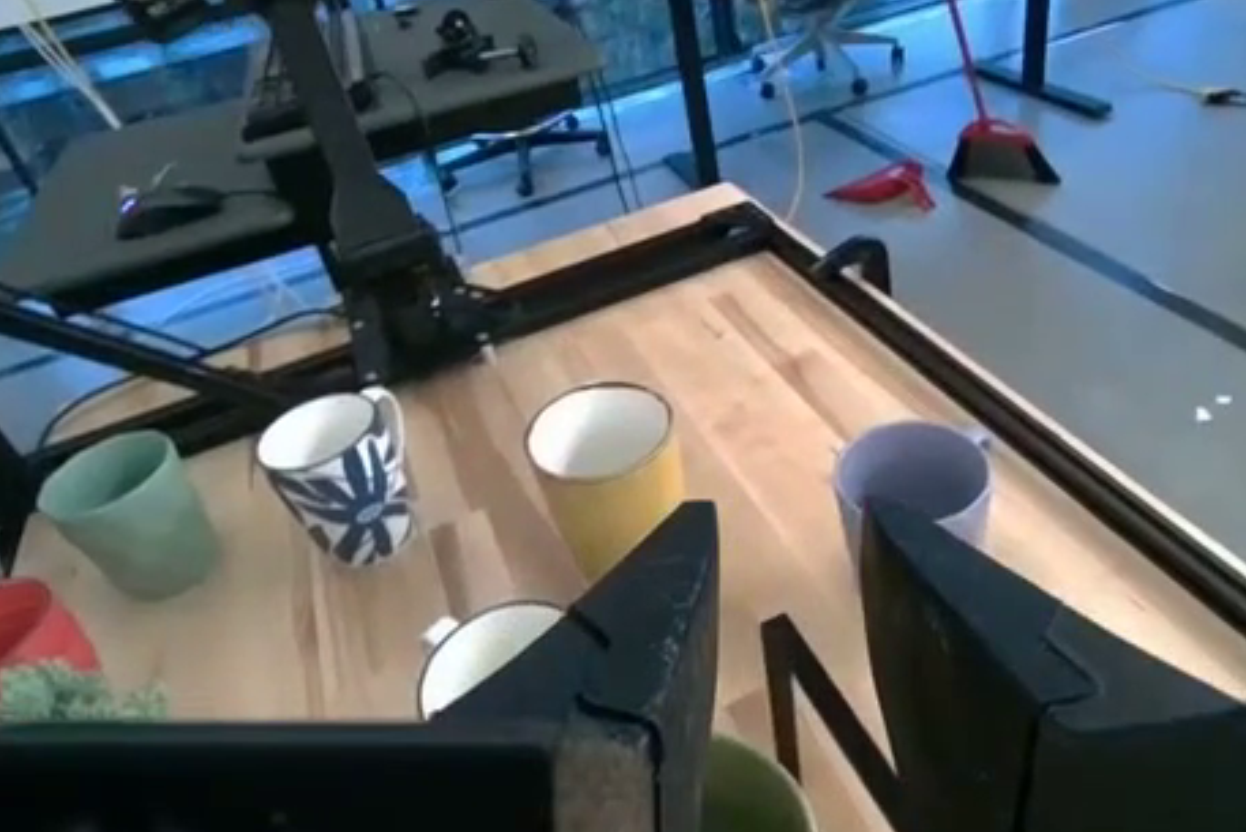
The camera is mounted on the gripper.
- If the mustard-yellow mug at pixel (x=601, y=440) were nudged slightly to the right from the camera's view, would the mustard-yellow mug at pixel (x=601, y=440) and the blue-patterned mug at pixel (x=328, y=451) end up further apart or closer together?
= further apart
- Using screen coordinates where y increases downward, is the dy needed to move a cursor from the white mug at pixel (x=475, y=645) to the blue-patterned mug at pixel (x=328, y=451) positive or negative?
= negative
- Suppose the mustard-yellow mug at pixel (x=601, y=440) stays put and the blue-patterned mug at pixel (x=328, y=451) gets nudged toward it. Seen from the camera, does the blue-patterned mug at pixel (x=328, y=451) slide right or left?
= right
